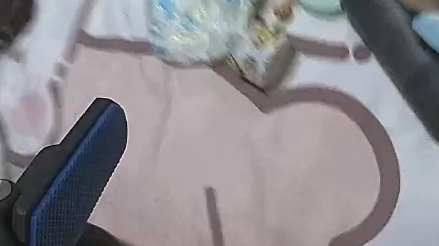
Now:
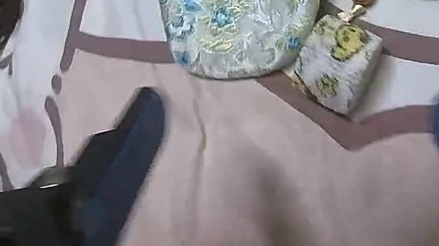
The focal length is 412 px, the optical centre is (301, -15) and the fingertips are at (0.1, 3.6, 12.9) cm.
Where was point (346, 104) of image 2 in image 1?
[261, 78]
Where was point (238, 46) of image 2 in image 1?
[199, 43]
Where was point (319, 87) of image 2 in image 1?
[245, 66]
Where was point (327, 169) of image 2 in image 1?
[249, 127]
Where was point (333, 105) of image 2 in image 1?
[253, 80]
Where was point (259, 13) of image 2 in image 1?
[214, 22]
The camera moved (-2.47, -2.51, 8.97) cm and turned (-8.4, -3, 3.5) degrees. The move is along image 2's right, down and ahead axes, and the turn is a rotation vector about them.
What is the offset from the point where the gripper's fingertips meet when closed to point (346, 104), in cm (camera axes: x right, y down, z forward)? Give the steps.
Match in image 1: (261, 78)
Lens distortion: small
With the camera's turn undone = (261, 78) rotated by (8.4, 3, -3.5) degrees = (287, 17)
Disparity in y = 17 - 104 = -87 px
Pixels from centre = 17 - (-15) = 32 px
Depth = (focal length * move down - pixels from centre * move ahead) / disparity = (412 * (-2.51) - 32 * 8.97) / (-87) = (-1034.12 - 287.04) / (-87) = -1321.16 / (-87) = 15.2 cm
Right of the camera = (x - centre x) * depth / focal length = (346 - 301) * 15.2 / 412 = 1.7 cm
Down from the camera = (y - centre y) * depth / focal length = (104 - (-15)) * 15.2 / 412 = 4.4 cm
Offset = (right, down, depth) - fingertips = (1.7, 4.4, 15.2) - (0.1, 3.6, 12.9) = (1.6, 0.8, 2.3) cm
Would closing now pinch that exact spot? no
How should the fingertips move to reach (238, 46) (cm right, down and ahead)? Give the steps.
Match in image 1: (199, 43)
Lens distortion: small
With the camera's turn undone = (199, 43) rotated by (8.4, 3, -3.5) degrees = (224, -13)
Disparity in y = -13 - 46 = -59 px
Pixels from centre = -13 - (-15) = 2 px
Depth = (focal length * move down - pixels from centre * move ahead) / disparity = (412 * (-2.51) - 2 * 8.97) / (-59) = (-1034.12 - 17.94) / (-59) = -1052.06 / (-59) = 17.8 cm
Right of the camera = (x - centre x) * depth / focal length = (238 - 301) * 17.8 / 412 = -2.7 cm
Down from the camera = (y - centre y) * depth / focal length = (46 - (-15)) * 17.8 / 412 = 2.6 cm
Offset = (right, down, depth) - fingertips = (-2.7, 2.6, 17.8) - (0.1, 3.6, 12.9) = (-2.8, -1.0, 4.9) cm
Would closing now pinch that exact spot? no
